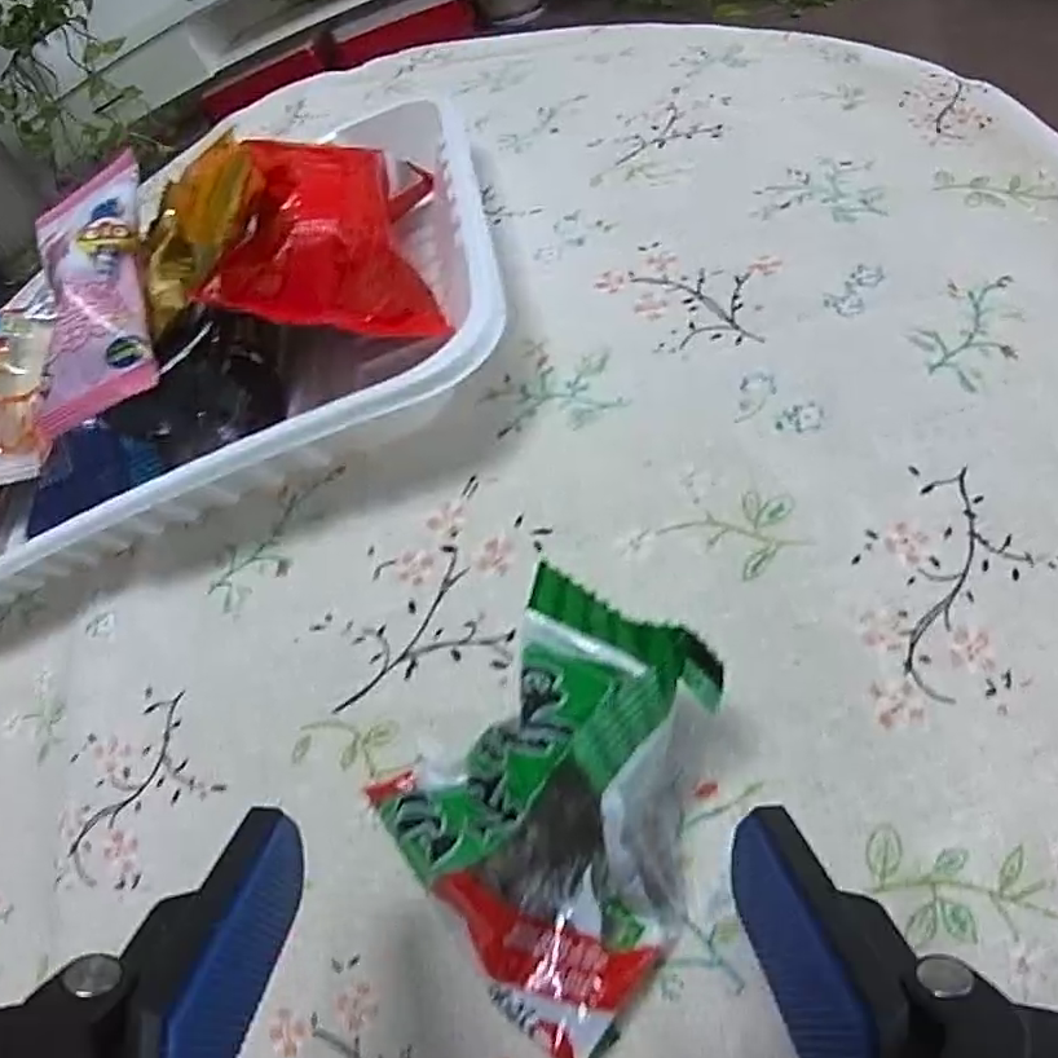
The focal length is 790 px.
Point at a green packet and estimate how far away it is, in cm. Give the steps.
Location: (550, 837)
Edges: (470, 937), (699, 638)
Span in pixels = sqrt((699 - 470)**2 + (937 - 638)**2) = 377 px
Real span ~ 6.4 cm
Distance from the camera = focal length * real span / span in pixels = 790 * 6.4 / 377 = 13.4 cm
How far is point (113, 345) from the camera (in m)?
0.206
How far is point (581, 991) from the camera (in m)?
0.125
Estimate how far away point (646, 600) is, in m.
0.166
